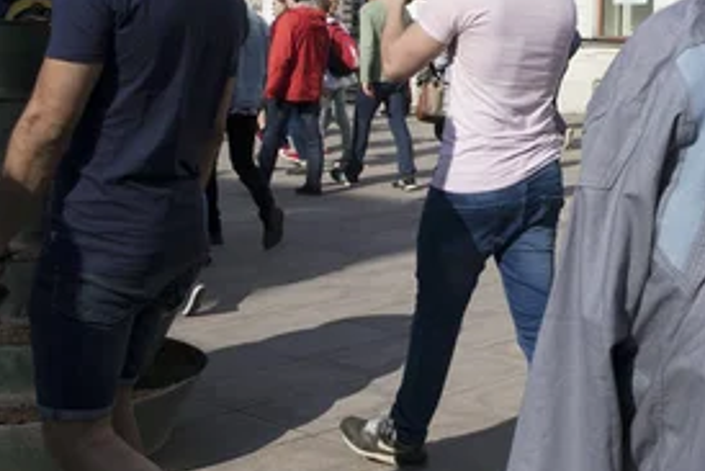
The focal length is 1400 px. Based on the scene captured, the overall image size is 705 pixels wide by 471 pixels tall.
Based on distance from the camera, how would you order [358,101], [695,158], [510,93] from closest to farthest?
[695,158] → [510,93] → [358,101]

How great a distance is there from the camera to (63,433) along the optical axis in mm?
3306

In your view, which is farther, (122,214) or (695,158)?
(122,214)

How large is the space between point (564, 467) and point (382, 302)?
601cm

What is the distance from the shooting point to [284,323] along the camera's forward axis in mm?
7456

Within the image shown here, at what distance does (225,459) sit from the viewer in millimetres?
5124

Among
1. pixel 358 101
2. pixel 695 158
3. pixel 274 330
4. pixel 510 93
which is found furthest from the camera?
pixel 358 101

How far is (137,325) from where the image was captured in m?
3.43

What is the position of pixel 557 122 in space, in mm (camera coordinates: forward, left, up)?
(4577, -676, 375)

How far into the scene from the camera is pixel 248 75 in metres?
10.2

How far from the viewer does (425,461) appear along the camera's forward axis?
4986 mm

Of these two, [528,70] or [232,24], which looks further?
[528,70]

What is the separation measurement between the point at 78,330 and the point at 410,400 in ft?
5.83

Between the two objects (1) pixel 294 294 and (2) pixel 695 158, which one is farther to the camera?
(1) pixel 294 294

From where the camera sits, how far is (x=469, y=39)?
4379 millimetres

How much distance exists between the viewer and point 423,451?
4958 mm

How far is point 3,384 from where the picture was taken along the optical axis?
4528mm

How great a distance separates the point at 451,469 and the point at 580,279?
313 centimetres

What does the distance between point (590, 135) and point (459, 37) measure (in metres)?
2.49

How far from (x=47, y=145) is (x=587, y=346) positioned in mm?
1673

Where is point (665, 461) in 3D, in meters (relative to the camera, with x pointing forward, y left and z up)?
(1.92, -0.44, -0.32)

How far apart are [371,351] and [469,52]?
2.68 metres

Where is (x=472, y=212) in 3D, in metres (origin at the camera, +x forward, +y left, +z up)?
(4.40, -0.38, 0.07)
